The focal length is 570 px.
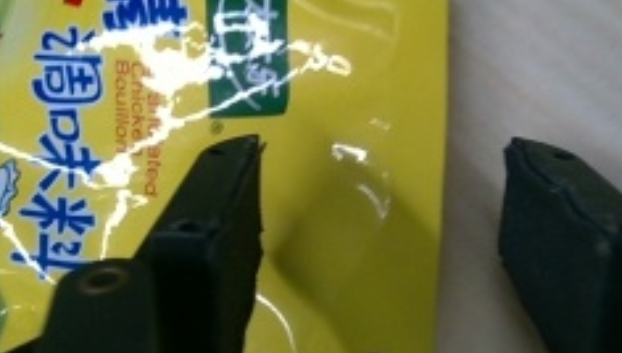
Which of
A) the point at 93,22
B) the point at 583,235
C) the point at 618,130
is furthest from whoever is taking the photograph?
the point at 93,22

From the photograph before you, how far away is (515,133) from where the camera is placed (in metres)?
0.123

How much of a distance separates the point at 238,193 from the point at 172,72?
60mm

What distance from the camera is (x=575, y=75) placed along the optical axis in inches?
4.77

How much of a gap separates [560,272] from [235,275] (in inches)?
1.76

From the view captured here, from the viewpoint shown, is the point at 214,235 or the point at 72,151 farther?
the point at 72,151

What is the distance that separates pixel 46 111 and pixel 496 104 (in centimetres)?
10.6

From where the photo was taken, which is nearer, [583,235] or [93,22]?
[583,235]

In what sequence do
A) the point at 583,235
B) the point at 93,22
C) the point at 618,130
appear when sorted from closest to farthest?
the point at 583,235, the point at 618,130, the point at 93,22

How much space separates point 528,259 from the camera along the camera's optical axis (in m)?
0.088

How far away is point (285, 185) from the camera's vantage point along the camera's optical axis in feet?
0.405

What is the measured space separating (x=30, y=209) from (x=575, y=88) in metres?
0.128

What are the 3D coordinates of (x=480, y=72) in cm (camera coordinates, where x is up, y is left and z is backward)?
(2.4, -3.9, -12.9)

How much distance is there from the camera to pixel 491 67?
12.8 centimetres

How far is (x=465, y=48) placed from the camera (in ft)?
0.430

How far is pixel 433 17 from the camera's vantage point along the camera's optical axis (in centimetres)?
10.5

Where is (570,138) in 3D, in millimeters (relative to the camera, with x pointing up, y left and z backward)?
(8, -55, -119)

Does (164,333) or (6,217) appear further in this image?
(6,217)

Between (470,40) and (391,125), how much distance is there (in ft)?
0.105

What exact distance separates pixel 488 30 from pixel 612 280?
7.7 cm

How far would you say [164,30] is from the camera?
13.2cm

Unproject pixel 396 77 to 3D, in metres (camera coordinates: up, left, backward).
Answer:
(0.019, -0.016, -0.107)

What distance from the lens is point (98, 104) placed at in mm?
135
